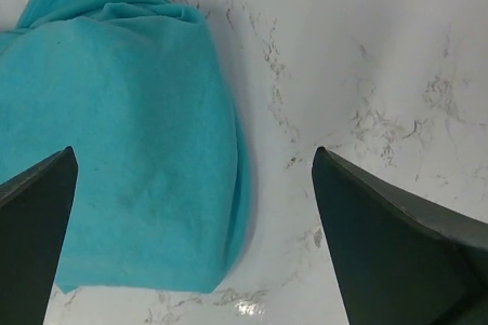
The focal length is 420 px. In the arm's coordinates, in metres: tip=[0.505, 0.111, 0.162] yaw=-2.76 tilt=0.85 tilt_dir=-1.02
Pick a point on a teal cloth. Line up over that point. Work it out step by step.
Teal cloth: at (105, 70)
Going straight down, the gripper lands at: (231, 130)
Gap right in the image ≈ -0.065 m
Gap up in the image ≈ 0.037 m
Image right, in the arm's axes = (cos(yaw), sin(yaw)) = (cos(-2.76), sin(-2.76)) = (-0.928, -0.372)
Image up, in the arm's axes = (-sin(yaw), cos(yaw)) = (0.372, -0.928)
Move = gap right × image right + gap up × image up = -0.065 × (-0.928, -0.372) + 0.037 × (0.372, -0.928) = (0.074, -0.010) m
New position = tip + move = (0.505, 0.111) + (0.074, -0.010) = (0.579, 0.101) m
Length of the move = √(0.074² + (-0.010)²) = 0.075 m
Lined up already (within 0.02 m)? 0.075 ≥ 0.02, so no
